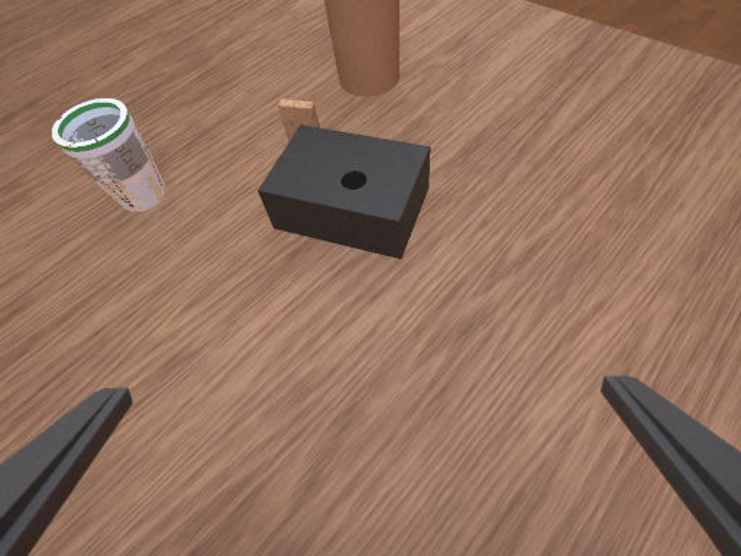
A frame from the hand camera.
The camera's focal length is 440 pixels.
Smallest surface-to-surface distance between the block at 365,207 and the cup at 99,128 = 10.7 cm
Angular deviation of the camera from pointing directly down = 33°
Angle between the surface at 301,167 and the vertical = 90°
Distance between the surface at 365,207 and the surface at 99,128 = 23.4 cm
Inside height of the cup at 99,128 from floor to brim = 7.3 cm
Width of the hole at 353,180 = 1.9 cm
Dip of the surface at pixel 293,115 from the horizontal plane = 90°
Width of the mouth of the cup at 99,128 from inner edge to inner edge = 4.7 cm
